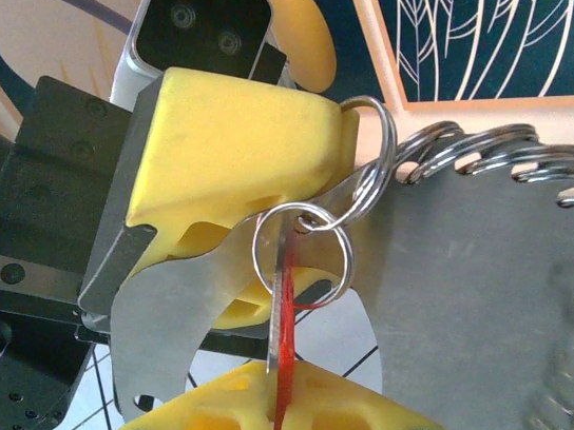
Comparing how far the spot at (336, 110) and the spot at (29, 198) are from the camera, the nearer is the spot at (336, 110).
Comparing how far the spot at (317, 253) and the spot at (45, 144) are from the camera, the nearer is the spot at (317, 253).
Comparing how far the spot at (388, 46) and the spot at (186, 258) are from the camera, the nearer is the spot at (186, 258).
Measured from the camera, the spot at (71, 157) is 11.8 cm away.
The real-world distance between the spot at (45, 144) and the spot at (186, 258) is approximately 6.6 cm.
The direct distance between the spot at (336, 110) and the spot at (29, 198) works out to 9.1 cm.
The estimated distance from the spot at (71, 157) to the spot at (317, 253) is 8.1 cm.
